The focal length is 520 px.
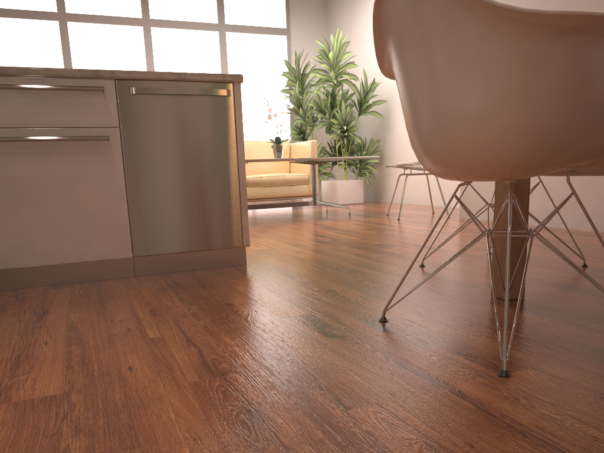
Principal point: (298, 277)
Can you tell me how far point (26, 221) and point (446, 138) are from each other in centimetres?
178

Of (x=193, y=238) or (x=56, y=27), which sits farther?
(x=56, y=27)

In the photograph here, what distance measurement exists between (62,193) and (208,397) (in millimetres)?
1531

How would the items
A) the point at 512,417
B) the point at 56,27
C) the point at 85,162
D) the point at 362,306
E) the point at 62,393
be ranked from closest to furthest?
the point at 512,417 → the point at 62,393 → the point at 362,306 → the point at 85,162 → the point at 56,27

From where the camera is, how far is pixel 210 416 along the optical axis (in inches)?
39.0

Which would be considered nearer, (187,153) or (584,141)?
(584,141)

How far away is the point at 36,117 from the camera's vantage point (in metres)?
2.13

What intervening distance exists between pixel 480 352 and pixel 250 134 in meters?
6.88

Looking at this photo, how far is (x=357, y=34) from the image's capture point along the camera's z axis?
704cm

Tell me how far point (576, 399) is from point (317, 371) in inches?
20.7

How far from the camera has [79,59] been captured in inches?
262

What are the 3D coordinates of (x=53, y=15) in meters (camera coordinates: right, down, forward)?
(-3.03, -3.24, 6.46)

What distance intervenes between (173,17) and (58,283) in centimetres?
591

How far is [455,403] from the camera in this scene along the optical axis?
1.01m

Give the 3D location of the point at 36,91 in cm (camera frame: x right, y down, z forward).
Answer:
(-106, -76, 211)

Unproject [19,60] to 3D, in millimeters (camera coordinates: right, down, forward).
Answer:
(-3423, -2664, 6403)

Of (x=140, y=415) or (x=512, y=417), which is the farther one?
(x=140, y=415)

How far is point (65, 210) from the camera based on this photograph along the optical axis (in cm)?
223

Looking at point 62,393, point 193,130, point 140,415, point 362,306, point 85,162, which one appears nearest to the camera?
point 140,415

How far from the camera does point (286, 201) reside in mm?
7931

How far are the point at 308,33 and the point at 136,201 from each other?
6.39 metres

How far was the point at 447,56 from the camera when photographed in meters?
1.12

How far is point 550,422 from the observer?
0.92 m
